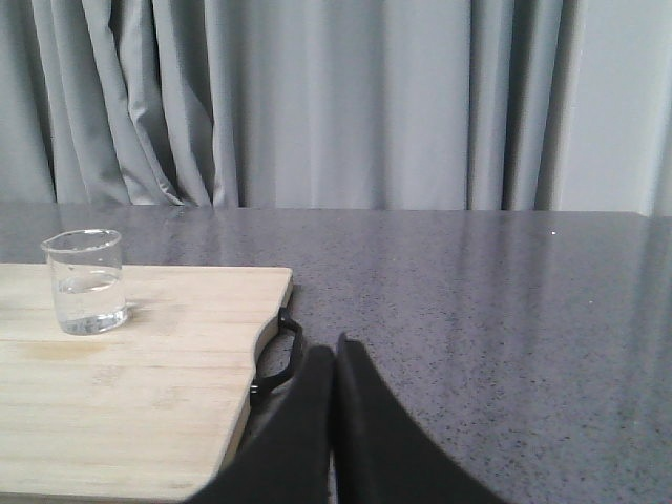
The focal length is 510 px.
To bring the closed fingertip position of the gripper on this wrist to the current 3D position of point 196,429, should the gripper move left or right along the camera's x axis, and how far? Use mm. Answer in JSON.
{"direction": "left", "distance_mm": 70}

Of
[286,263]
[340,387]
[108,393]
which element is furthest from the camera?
[286,263]

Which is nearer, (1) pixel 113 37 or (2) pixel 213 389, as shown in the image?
(2) pixel 213 389

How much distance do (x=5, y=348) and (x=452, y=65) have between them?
606mm

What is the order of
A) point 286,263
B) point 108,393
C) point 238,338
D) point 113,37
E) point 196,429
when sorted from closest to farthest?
point 196,429
point 108,393
point 238,338
point 286,263
point 113,37

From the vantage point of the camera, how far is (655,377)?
32.5 centimetres

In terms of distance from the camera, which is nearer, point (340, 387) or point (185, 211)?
point (340, 387)

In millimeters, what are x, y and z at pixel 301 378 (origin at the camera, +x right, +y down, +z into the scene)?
(-7, 25, 95)

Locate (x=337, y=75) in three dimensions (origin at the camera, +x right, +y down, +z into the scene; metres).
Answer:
(-0.004, -0.233, 0.725)

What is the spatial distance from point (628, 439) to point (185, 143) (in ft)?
2.144

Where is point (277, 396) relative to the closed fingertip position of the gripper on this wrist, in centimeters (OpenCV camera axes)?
(-3.8, 6.1, 18.8)

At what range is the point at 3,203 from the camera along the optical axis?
79.8 centimetres

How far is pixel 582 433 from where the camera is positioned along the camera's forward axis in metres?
0.272

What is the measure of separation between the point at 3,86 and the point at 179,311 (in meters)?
0.584

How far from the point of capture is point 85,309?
34.8 centimetres

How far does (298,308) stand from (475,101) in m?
0.452

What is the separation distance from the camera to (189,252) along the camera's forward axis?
22.84 inches

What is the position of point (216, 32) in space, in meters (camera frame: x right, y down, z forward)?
(-0.168, -0.284, 0.706)

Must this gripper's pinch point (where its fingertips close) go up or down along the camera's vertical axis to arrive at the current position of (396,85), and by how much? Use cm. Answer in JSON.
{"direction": "up", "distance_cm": 25.0}

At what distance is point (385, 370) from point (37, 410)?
198mm

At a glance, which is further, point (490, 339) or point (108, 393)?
point (490, 339)

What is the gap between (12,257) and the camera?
556 millimetres

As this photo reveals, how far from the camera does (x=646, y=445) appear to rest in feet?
0.858

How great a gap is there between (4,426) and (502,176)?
67.5cm

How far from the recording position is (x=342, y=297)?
0.453 m

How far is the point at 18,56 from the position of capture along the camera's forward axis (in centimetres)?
74.5

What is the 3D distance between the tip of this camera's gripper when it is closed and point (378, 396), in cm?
3.0
